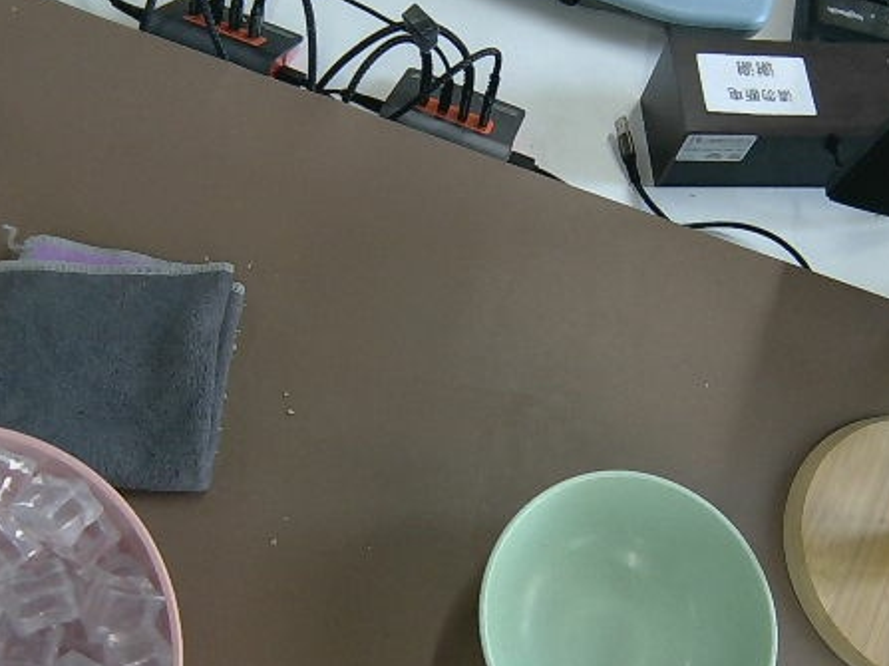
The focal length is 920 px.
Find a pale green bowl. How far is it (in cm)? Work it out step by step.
Pixel: (625, 607)
Endpoints: (480, 627), (774, 627)
Size in the image = 774 - 480 = 294 px
Real size ≈ 13.3 cm
Depth = focal length · real size / size in the image = 920 · 13.3 / 294 = 41.6 cm
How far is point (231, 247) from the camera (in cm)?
50.6
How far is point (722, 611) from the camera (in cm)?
42.9
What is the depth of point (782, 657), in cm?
46.5
